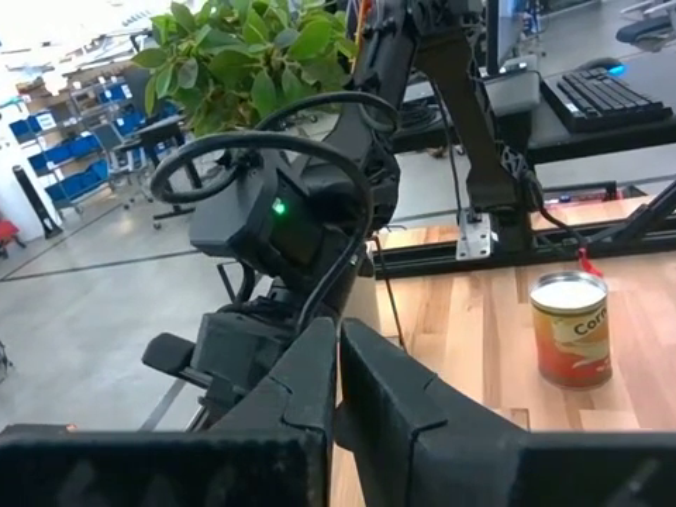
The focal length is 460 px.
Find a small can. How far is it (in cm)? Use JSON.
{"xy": [568, 295], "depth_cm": 44.4}
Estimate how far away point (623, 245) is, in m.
0.63
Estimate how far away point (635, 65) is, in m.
1.25
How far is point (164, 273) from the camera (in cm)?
374.3
